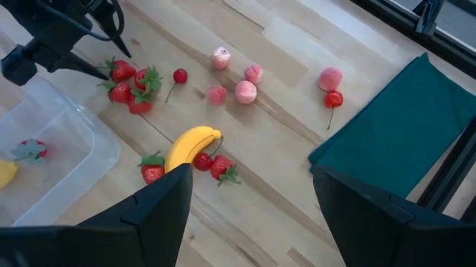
What distance separates the strawberry located at (27, 148) from the camera (cm)?
36.2 cm.

Robot self-check: advance 10 cm in gripper direction; still short of the flat dark green rectangle located at (394, 126)? True or false?
True.

Relative to the gripper, is the flat dark green rectangle located at (394, 126) on the left? True or false?
False.

What's the left-right separation from the fingertips to the strawberry located at (27, 148) (cm)?
32.8 cm left.

